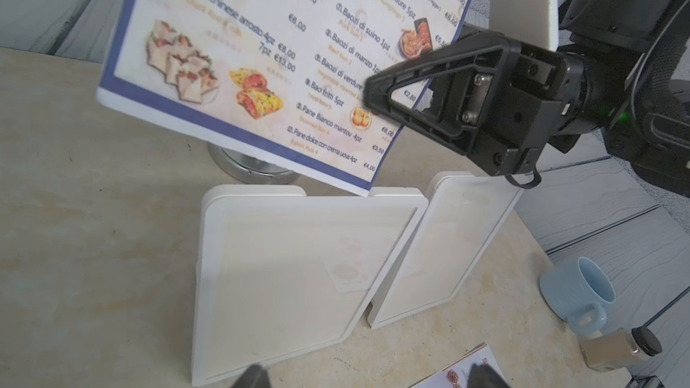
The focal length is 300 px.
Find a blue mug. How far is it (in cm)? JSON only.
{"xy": [578, 292], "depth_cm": 54.9}
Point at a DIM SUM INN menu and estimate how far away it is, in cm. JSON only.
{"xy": [273, 7], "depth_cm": 12.7}
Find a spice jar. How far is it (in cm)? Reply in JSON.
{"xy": [620, 349], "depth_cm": 50.5}
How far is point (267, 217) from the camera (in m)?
0.187
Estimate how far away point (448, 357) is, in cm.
42.4
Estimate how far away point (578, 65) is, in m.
0.153
